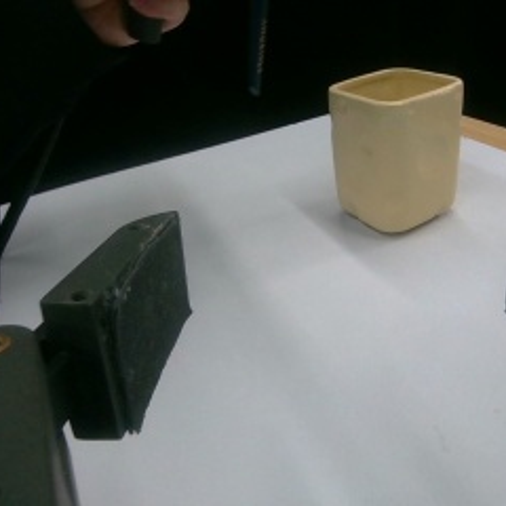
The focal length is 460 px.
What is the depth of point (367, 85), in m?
0.382
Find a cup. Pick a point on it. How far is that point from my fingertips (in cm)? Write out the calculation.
Where the fingertips would meet: pixel (351, 279), depth ≈ 11.2 cm
Cup: pixel (395, 106), depth ≈ 31.1 cm
Forward = object depth - fingertip depth = 31.1 - 11.2 = 19.9 cm
Right of the fingertips ≈ 4.5 cm
Down from the fingertips ≈ -10.6 cm
Straight-line distance = √(forward² + right² + down²) = √(19.9² + 4.5² + (-10.6)²) = 23.0 cm
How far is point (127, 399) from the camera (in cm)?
7.6
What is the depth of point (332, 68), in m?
0.935
